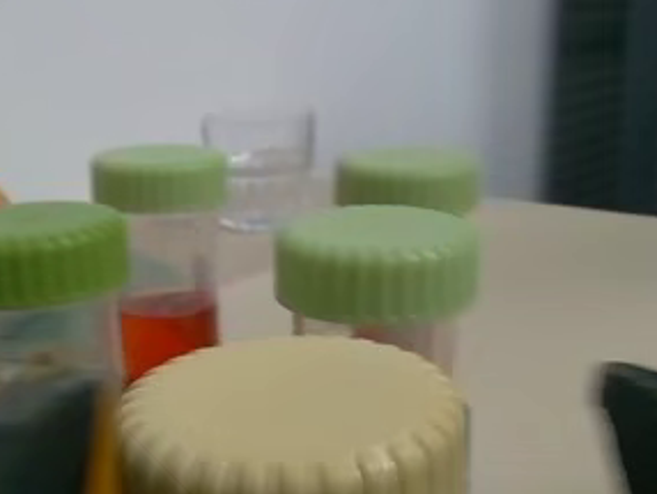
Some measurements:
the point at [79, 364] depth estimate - 6 in
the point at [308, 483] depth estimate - 3 in
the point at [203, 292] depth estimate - 9 in
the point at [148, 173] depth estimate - 9 in
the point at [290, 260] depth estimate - 6 in
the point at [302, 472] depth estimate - 3 in
